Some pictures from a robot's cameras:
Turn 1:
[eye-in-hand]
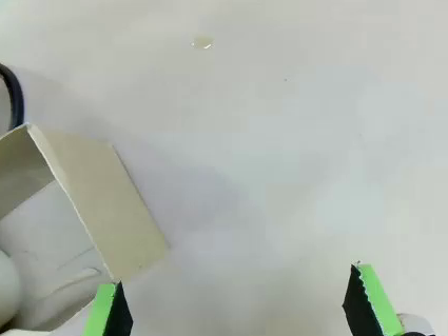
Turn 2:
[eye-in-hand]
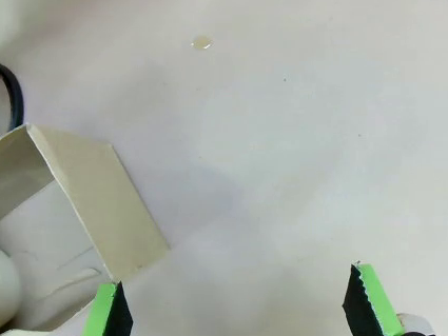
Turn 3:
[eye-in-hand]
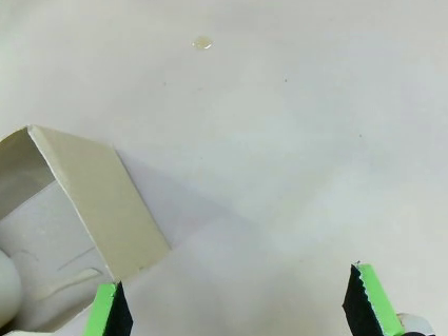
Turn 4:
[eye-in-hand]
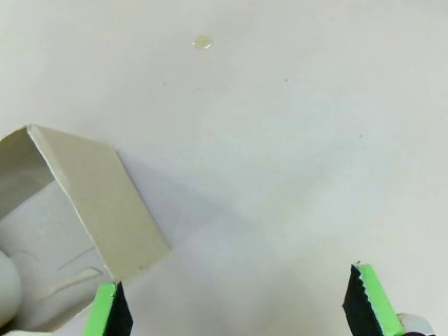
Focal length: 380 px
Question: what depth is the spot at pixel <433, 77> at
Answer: about 230 millimeters

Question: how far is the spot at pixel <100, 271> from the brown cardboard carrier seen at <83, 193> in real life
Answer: about 96 millimeters

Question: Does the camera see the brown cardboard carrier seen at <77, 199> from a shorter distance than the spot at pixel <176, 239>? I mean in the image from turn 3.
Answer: yes

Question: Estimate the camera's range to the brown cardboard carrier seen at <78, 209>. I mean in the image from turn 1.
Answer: about 159 millimeters

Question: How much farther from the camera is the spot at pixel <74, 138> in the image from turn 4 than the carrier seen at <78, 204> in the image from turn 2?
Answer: 38 millimeters

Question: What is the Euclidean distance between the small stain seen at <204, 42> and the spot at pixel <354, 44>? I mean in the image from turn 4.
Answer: about 103 millimeters

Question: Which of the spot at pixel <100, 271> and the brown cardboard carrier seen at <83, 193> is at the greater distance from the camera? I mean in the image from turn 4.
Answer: the spot at pixel <100, 271>

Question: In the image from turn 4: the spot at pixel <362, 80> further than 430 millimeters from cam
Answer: no

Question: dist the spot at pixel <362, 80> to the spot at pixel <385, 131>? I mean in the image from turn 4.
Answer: about 36 millimeters

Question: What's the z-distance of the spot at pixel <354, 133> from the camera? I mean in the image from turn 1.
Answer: about 234 millimeters

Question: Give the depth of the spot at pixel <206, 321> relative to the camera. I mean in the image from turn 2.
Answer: about 235 millimeters

